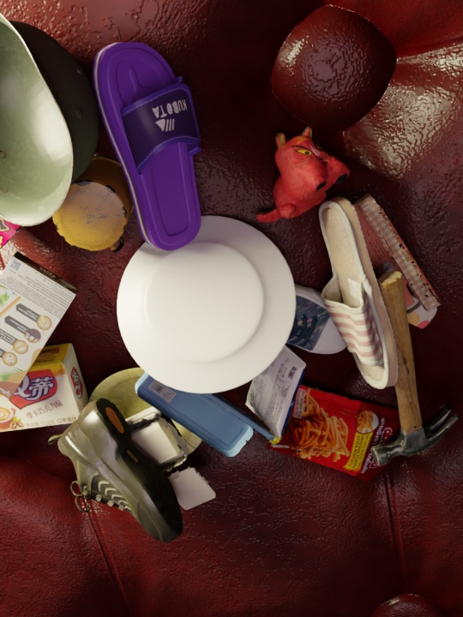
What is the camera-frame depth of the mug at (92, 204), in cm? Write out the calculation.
Opposite edges: (95, 157), (95, 251)
Physical span across the view ≈ 12.4 cm
Apparent span = 251 - 157 = 94 px
Focal length ≈ 790 px
Distance from the camera = focal length * physical span / apparent span = 790 * 12.4 / 94 = 104.2 cm
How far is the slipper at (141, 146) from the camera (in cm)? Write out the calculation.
Opposite edges: (123, 43), (190, 243)
Physical span across the view ≈ 26.0 cm
Apparent span = sqrt((190 - 123)^2 + (243 - 43)^2) = 211 px
Distance from the camera = focal length * physical span / apparent span = 790 * 26.0 / 211 = 97.3 cm
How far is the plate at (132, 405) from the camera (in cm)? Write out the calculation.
Opposite edges: (97, 385), (202, 442)
Physical span across the view ≈ 18.4 cm
Apparent span = sqrt((202 - 97)^2 + (442 - 385)^2) = 119 px
Distance from the camera = focal length * physical span / apparent span = 790 * 18.4 / 119 = 122.2 cm
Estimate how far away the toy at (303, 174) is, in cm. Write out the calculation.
Opposite edges: (306, 128), (306, 212)
Physical span across the view ≈ 10.9 cm
Apparent span = 212 - 128 = 84 px
Distance from the camera = focal length * physical span / apparent span = 790 * 10.9 / 84 = 102.5 cm
